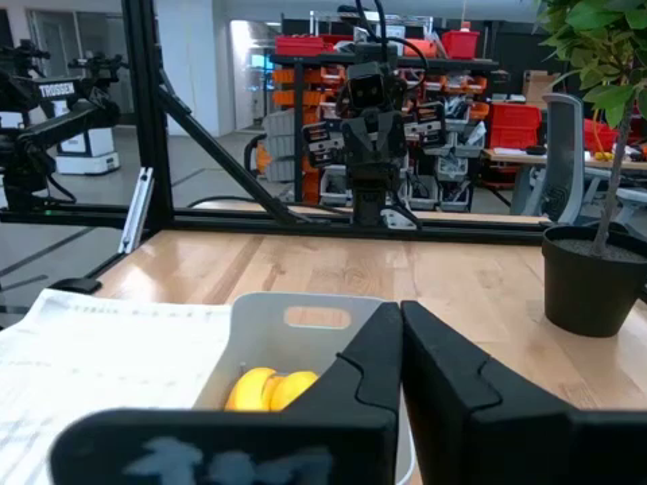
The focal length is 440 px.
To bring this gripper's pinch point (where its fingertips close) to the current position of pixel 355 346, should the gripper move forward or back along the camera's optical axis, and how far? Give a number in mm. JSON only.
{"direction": "back", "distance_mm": 31}

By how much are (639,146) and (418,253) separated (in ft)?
7.176

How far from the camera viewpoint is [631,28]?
0.343 metres

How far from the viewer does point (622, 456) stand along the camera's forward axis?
0.033 m

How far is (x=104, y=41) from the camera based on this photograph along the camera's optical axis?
459.7 cm

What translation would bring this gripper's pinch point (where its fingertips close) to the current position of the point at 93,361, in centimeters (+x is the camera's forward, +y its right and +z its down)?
(29.1, -22.1, 8.7)

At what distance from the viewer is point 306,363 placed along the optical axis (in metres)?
0.397

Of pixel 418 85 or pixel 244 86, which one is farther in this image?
pixel 244 86

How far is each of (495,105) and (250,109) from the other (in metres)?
3.780

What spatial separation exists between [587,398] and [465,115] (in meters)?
1.952

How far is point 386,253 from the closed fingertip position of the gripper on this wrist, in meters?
0.591

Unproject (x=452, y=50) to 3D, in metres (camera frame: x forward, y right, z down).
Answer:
(2.135, 0.649, -0.965)

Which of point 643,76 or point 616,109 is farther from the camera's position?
point 616,109

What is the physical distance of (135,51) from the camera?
0.680m

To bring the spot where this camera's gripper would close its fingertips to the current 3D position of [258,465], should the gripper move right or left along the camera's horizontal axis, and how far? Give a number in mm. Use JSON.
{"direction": "left", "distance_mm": 24}

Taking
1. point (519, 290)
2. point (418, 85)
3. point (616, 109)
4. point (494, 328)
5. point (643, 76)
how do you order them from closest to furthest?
point (643, 76) → point (616, 109) → point (494, 328) → point (519, 290) → point (418, 85)

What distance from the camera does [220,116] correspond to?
17.104 feet

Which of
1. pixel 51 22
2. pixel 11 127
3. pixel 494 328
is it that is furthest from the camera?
pixel 51 22

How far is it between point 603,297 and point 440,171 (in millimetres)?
1850

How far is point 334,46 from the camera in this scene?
2.537 m

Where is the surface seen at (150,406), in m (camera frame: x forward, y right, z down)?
(0.346, -0.134, 0.127)

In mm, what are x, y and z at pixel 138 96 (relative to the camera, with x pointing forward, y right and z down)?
(701, -289, -229)

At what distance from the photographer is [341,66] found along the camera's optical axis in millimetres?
2397

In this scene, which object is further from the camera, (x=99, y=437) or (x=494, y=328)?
(x=494, y=328)

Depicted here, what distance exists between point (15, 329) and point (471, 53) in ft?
7.263

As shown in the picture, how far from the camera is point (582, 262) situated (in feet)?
1.462

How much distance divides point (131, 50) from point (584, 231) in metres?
0.698
